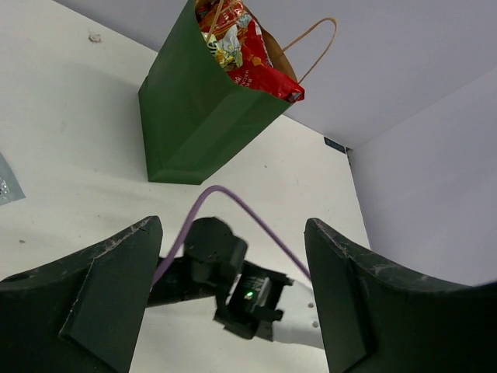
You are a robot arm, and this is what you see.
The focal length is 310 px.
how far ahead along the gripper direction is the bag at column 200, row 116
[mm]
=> That'd be 273 millimeters.
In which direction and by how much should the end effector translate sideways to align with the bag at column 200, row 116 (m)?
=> Around 0.056 meters to the left.
